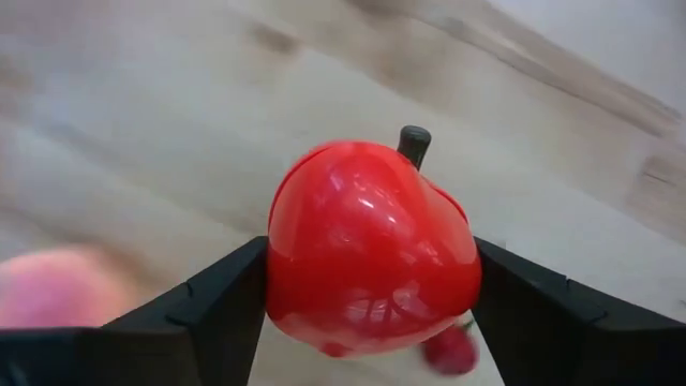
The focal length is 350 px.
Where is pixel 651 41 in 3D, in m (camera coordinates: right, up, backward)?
(0.150, 0.073, -0.168)

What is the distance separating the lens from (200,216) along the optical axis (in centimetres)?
15.8

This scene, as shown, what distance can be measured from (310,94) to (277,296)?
0.101 meters

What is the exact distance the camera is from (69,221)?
0.508 ft

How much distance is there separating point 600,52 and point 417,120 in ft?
0.316

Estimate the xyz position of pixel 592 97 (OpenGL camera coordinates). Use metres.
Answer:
(0.121, 0.045, -0.167)

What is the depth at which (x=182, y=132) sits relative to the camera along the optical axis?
6.18 inches

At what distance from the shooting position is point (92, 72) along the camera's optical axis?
6.09 inches

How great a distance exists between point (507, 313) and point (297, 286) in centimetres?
5.0

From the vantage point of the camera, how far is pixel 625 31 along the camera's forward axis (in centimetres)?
16.7

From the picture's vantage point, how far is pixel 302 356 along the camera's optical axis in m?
0.161

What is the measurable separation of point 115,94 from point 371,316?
0.150 meters

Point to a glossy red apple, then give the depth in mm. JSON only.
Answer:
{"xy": [369, 249], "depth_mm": 78}

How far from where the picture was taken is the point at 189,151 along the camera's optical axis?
157mm

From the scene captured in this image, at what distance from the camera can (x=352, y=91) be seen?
0.527 feet
